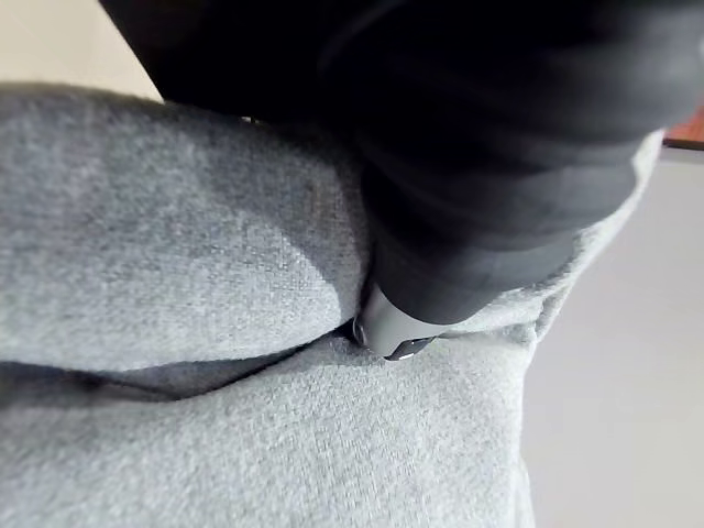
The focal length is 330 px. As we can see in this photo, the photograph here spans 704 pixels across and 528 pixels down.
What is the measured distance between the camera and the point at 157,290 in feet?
0.234

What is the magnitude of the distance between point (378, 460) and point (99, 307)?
73 mm

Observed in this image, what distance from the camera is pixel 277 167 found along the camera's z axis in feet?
0.227

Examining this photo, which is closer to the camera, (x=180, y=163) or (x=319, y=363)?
(x=180, y=163)

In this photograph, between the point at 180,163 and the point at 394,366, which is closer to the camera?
the point at 180,163

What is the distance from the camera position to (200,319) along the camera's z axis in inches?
2.70

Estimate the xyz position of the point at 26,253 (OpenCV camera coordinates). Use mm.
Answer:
(-66, -4, 65)

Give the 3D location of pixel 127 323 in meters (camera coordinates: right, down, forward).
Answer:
(-0.050, 0.011, 0.072)

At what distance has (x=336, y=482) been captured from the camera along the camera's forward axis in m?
0.077

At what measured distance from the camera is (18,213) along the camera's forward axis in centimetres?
6.4

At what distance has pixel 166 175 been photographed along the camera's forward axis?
0.070 m

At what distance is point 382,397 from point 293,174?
64 millimetres

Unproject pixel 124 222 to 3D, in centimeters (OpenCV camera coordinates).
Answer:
(-4.9, -1.1, 7.0)

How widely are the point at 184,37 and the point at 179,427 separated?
8.7cm

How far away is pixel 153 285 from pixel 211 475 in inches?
1.65

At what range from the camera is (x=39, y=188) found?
0.210ft

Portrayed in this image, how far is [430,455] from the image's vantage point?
92 mm

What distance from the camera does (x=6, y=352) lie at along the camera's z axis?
0.227 ft

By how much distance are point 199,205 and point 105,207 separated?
0.018 metres

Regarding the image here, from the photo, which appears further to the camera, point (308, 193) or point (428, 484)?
point (428, 484)
